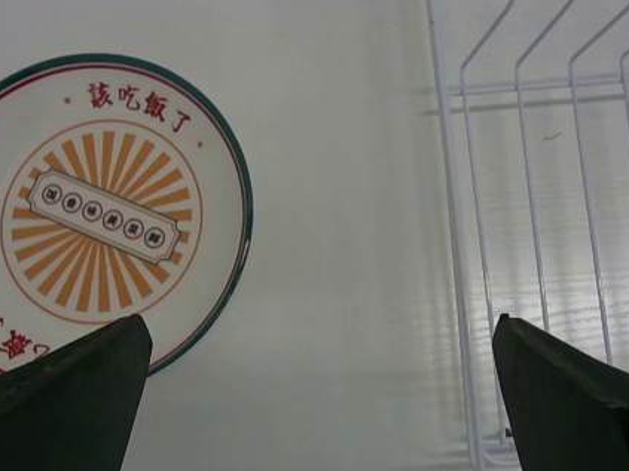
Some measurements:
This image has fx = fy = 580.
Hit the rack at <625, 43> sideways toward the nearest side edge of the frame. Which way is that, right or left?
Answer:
right
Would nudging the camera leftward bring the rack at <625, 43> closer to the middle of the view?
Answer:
no
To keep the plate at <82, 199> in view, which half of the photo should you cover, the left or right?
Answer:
right
